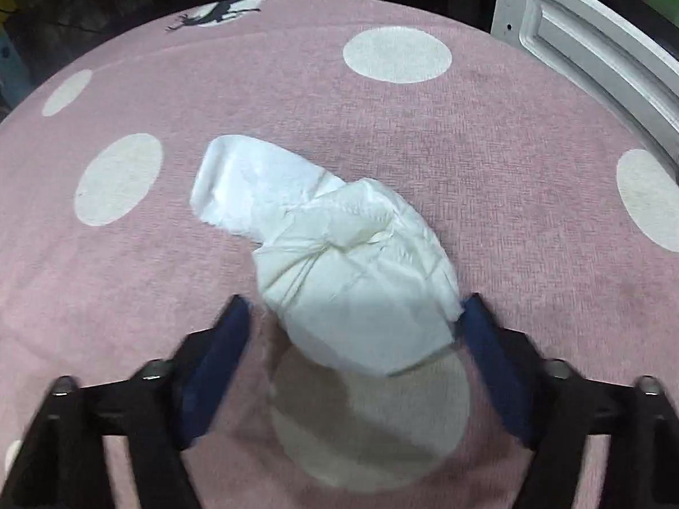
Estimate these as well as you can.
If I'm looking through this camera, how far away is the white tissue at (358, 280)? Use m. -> 0.116 m
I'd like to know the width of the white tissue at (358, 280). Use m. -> 0.063 m
